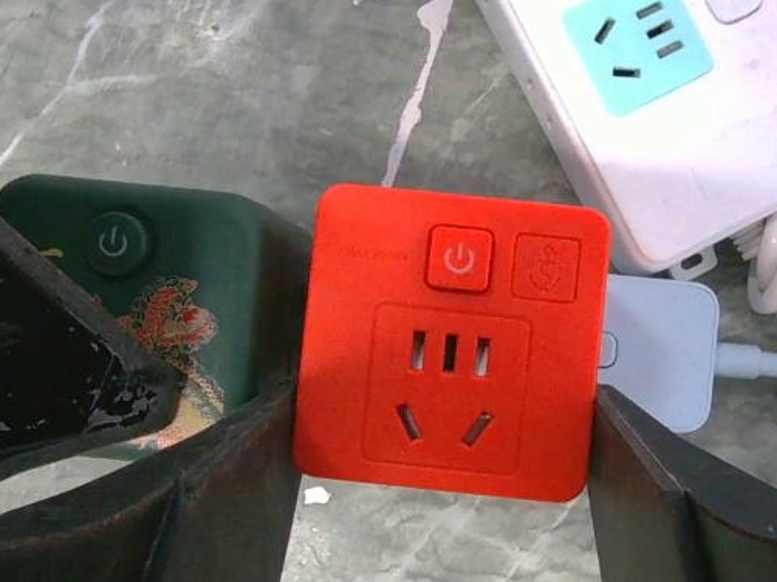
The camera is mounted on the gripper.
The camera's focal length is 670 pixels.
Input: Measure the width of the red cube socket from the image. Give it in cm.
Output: 5.7 cm
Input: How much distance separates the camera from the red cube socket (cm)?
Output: 12.8 cm
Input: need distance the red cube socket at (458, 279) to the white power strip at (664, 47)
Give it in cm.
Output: 10.9 cm
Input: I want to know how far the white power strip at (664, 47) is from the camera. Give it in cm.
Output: 19.0 cm
